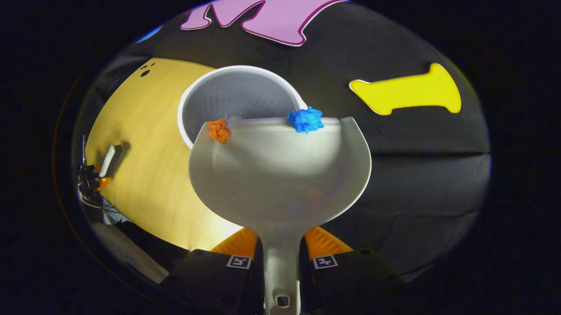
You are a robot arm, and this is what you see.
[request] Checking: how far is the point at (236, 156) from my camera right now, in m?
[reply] 0.178 meters.
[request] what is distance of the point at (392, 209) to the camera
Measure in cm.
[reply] 46.7 centimeters.
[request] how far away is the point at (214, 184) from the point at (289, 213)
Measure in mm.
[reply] 95 millimeters.
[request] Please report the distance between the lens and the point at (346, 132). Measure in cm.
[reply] 17.1 centimeters.
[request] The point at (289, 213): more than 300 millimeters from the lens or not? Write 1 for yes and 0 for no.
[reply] 0
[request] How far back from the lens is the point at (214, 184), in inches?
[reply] 6.1 inches.
